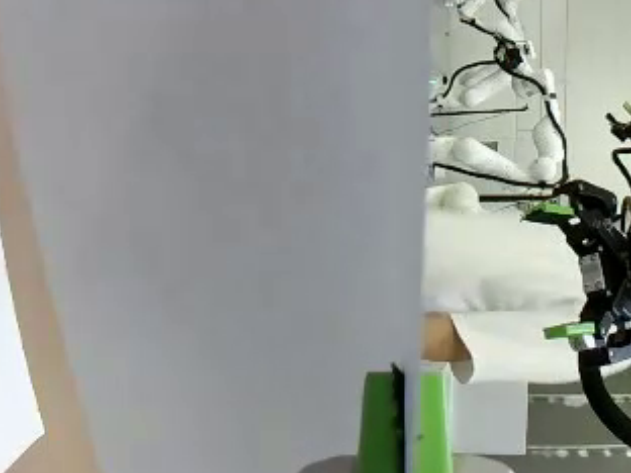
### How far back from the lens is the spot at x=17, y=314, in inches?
Estimated at 15.3 in.

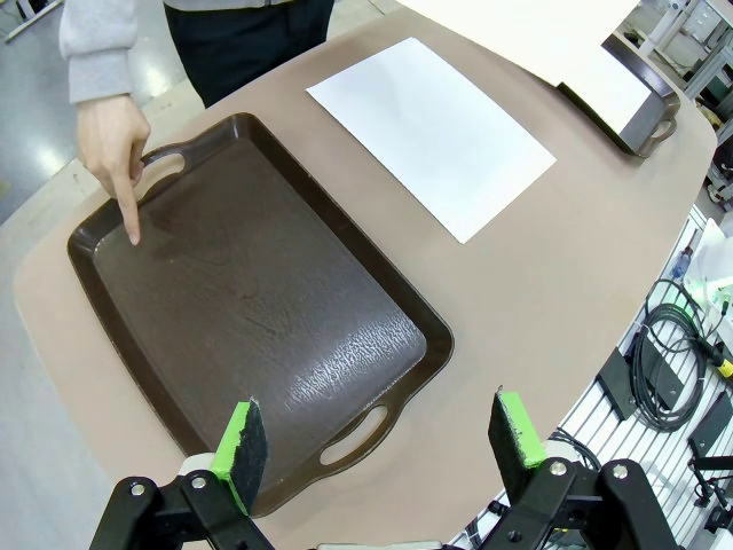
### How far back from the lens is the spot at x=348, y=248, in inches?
Estimated at 18.0 in.

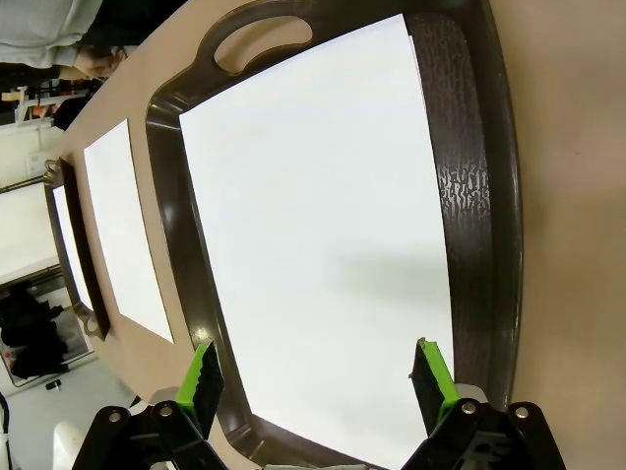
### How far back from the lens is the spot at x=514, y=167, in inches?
Estimated at 4.9 in.

